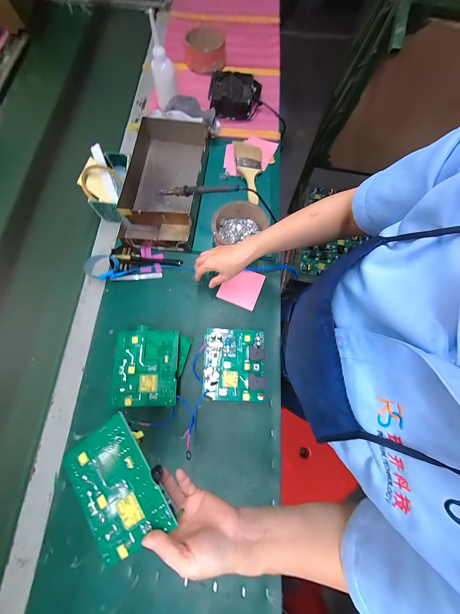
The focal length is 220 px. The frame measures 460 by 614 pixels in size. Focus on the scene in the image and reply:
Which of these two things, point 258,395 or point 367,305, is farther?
point 258,395

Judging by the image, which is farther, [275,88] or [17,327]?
[275,88]

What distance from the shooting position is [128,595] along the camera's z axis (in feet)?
1.10

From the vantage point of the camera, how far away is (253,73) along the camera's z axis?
2.182 ft

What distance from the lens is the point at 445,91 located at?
1.989ft

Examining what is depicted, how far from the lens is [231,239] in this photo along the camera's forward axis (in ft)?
1.66

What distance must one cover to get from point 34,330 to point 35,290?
115mm

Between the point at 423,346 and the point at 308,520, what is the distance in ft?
0.89

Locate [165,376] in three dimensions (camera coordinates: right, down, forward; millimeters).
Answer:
(-117, 125, 389)

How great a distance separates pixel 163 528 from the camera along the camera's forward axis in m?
0.23

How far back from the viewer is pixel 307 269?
0.96 m

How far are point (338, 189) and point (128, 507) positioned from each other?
1343 millimetres

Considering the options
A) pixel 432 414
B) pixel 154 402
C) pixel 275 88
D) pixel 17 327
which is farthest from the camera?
pixel 275 88

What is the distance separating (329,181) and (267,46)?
55.0 cm

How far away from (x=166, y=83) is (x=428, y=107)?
0.78 meters

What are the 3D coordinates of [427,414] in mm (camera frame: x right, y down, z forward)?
(146, 79, 159)

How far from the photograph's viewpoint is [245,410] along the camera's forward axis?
1.377 ft

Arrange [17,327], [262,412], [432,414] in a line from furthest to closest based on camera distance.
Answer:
[17,327]
[262,412]
[432,414]

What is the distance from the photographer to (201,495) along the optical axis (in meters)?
0.27

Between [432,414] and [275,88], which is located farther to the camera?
[275,88]

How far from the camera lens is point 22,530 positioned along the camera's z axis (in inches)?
14.23

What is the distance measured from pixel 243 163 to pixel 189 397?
572 millimetres

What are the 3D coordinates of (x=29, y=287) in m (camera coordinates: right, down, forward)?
(-0.492, -0.048, 0.528)
